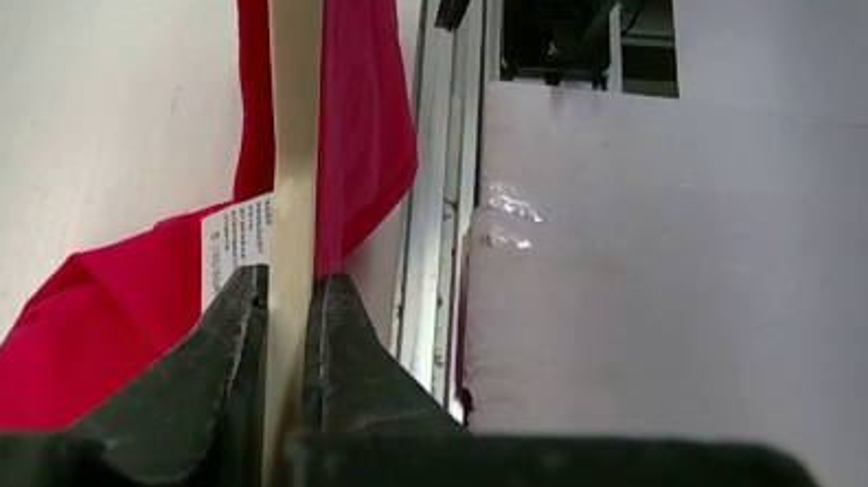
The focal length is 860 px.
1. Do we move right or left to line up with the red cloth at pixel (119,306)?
Left for the red cloth at pixel (119,306).
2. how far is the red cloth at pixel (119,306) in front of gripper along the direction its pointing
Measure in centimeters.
17.1 cm forward.
